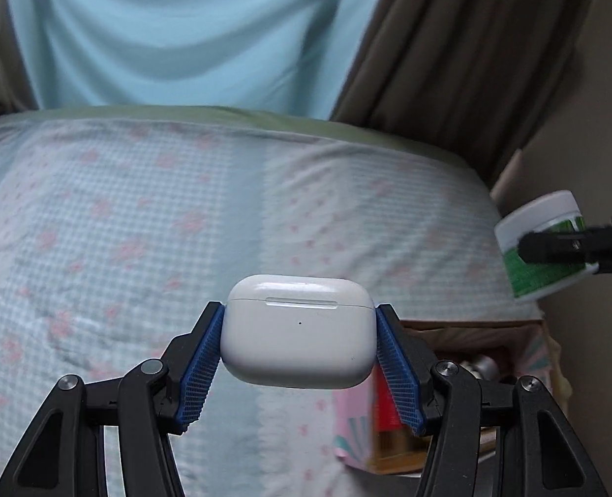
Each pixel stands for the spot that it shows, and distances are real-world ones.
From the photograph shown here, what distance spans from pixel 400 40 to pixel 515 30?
358 millimetres

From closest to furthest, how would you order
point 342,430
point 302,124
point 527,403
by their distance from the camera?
1. point 527,403
2. point 342,430
3. point 302,124

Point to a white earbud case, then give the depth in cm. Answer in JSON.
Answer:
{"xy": [297, 330], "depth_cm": 10.2}

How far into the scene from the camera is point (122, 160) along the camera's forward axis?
1.624 feet

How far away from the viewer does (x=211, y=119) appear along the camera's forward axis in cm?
61.0

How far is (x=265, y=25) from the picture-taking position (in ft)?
2.215

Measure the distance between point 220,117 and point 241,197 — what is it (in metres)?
0.254

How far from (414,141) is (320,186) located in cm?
38.4

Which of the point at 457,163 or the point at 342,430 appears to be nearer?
the point at 342,430

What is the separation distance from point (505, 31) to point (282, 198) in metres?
0.747

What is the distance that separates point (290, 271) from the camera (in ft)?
1.468

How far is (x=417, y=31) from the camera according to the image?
1.768 feet

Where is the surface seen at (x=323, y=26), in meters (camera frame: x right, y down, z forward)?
(0.054, -0.632, 0.696)

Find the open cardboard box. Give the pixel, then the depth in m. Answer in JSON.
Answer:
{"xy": [463, 330], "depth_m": 0.347}

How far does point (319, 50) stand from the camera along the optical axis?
0.757 metres

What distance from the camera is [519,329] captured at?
366 mm

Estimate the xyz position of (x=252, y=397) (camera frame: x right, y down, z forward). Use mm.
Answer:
(-65, 184, 334)

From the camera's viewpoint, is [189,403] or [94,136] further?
[94,136]

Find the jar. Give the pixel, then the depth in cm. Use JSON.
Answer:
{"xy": [543, 280], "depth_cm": 13.6}

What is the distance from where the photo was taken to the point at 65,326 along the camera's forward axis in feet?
1.016
